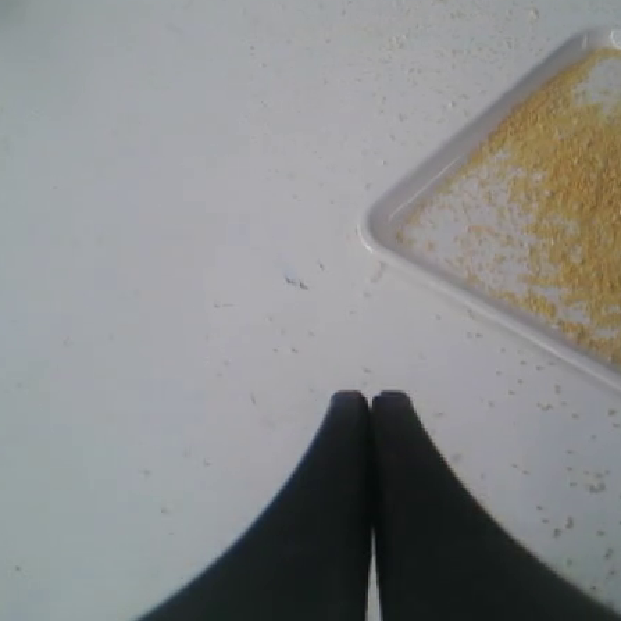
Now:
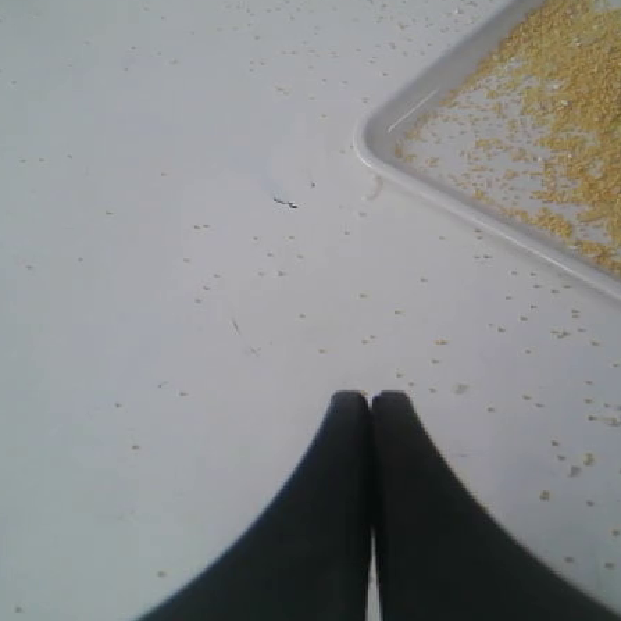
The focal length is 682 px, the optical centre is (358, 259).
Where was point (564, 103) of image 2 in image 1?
[547, 193]
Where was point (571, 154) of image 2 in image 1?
[554, 241]
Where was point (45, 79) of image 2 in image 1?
[78, 166]
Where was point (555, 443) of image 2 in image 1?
[539, 508]
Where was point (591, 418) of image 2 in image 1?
[571, 485]
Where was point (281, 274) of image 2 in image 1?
[294, 350]
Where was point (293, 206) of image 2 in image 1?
[304, 286]
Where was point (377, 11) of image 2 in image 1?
[378, 104]
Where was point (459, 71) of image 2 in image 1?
[453, 162]
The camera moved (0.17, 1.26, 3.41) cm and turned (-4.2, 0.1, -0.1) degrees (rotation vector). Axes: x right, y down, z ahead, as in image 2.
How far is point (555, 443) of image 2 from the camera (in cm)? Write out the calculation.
Same point in image 1: (539, 508)
Lens distortion: small
Corrected for the turn = (539, 508) rotated by (4.2, -0.1, 0.1) degrees = (533, 453)
Shift in x = 533 − 555 = -22 px
Pixels from centre = 533 − 358 = 175 px
Depth = (focal length × move right − pixels from centre × move ahead) / shift = (682 × 0.17 − 175 × 3.41) / (-22) = (115.94 − 596.75) / (-22) = -480.81 / (-22) = 21.9 cm
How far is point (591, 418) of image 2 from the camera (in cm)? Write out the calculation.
Same point in image 1: (571, 485)
Lens distortion: small
Corrected for the turn = (571, 485) rotated by (4.2, -0.1, 0.1) degrees = (565, 431)
Shift in x = 565 − 591 = -26 px
Pixels from centre = 565 − 358 = 207 px
Depth = (focal length × move right − pixels from centre × move ahead) / shift = (682 × 0.17 − 207 × 3.41) / (-26) = (115.94 − 705.87) / (-26) = -589.93 / (-26) = 22.7 cm
